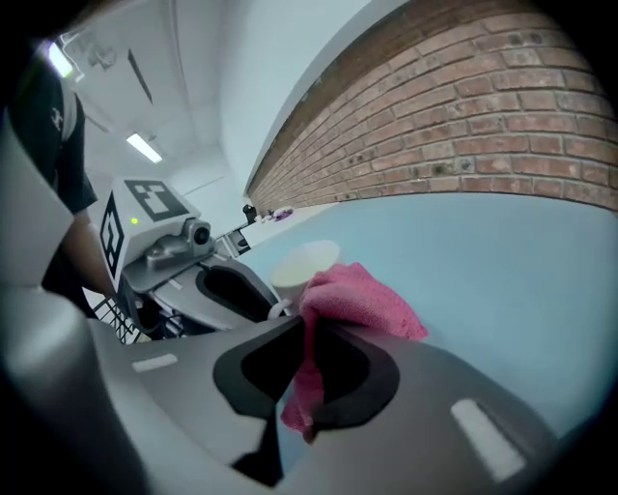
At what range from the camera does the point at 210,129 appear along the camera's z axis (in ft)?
6.104

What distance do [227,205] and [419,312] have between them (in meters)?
3.352

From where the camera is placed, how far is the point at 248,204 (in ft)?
9.406

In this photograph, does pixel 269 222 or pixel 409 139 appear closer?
pixel 409 139

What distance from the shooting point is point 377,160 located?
0.470m

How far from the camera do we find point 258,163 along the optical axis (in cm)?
132.3

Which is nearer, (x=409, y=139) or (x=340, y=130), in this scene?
(x=409, y=139)

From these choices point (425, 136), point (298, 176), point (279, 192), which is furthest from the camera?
point (279, 192)

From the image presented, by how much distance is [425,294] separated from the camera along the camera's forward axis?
14.8 centimetres

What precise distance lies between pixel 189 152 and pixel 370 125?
3.388m

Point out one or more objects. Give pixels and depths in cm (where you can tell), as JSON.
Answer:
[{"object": "pink cloth", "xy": [357, 300], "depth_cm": 9.1}, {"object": "white mug", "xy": [306, 265]}]

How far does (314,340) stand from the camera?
9.8cm

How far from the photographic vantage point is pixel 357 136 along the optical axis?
1.538 feet

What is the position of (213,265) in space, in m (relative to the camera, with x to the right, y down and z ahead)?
(-0.100, 0.018, 0.130)

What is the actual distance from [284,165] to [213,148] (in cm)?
250.5

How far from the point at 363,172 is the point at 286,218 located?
579 mm

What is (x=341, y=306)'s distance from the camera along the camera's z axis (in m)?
0.091

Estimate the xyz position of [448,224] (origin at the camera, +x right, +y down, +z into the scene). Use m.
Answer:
(0.271, -0.046, 0.228)
